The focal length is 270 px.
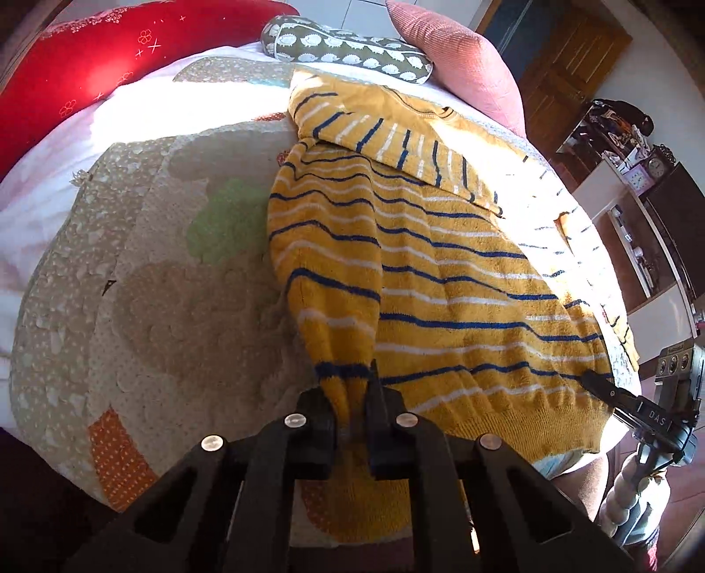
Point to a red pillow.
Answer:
(110, 57)

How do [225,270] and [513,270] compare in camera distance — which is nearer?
[225,270]

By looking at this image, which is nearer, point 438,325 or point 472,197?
point 438,325

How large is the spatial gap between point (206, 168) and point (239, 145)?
0.048m

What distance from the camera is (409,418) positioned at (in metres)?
0.083

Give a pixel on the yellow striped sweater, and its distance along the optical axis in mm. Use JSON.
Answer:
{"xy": [440, 273], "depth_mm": 208}

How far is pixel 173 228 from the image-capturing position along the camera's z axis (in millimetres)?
171

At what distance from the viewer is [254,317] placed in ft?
0.513

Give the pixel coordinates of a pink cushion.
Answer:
(463,61)

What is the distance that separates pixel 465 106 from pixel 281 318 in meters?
0.729

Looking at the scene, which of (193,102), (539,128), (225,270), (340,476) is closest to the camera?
(340,476)

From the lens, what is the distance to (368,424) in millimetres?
83

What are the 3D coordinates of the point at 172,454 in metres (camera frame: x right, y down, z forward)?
(-0.095, 0.084, 0.103)

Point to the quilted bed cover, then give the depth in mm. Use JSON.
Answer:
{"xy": [145, 273], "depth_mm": 145}

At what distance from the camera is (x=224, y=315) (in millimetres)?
151

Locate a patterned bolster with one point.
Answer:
(348, 44)

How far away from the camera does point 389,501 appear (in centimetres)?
10.3

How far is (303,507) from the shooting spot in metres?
0.115

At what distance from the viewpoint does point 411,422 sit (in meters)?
0.081

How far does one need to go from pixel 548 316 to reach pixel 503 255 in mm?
79

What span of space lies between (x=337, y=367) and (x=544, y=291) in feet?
0.799

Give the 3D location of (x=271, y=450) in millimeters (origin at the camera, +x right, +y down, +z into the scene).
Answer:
(-22, 44, 66)
